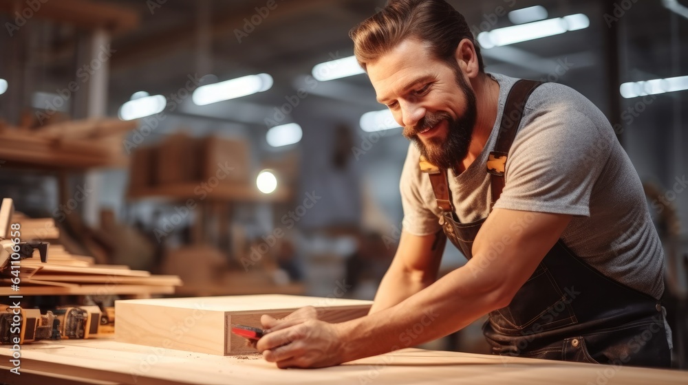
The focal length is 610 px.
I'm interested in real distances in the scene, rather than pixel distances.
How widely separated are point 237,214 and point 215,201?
1.13 m

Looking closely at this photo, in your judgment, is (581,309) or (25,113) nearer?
(581,309)

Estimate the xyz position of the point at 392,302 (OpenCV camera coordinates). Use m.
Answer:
(0.14, 0.31, 1.72)

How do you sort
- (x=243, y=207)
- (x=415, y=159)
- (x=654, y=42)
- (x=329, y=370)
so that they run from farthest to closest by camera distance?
(x=243, y=207), (x=654, y=42), (x=415, y=159), (x=329, y=370)

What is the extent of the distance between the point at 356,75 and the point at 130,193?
280 cm

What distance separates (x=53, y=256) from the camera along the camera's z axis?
5.72 ft

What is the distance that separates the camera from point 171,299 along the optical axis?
174 centimetres

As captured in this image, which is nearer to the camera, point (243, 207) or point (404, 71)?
point (404, 71)

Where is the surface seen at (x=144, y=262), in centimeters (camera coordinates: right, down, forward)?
(-118, 41, 363)

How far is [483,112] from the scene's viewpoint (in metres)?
1.54

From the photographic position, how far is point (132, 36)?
6289 millimetres

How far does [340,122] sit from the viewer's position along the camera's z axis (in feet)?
20.2

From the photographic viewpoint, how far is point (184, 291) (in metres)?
3.58

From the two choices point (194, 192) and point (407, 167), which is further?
point (194, 192)

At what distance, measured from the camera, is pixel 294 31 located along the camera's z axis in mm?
6316

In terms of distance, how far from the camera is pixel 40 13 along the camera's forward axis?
10.3 ft

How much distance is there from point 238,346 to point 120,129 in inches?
68.1

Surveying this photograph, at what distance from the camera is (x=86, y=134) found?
2.80 meters

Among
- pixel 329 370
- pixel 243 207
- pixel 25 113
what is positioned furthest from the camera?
pixel 243 207

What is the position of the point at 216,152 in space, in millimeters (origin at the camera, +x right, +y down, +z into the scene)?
(-822, -259, 3961)

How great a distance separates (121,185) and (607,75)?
4.19m

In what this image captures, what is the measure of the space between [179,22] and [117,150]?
3720 mm

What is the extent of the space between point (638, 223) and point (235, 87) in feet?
18.8
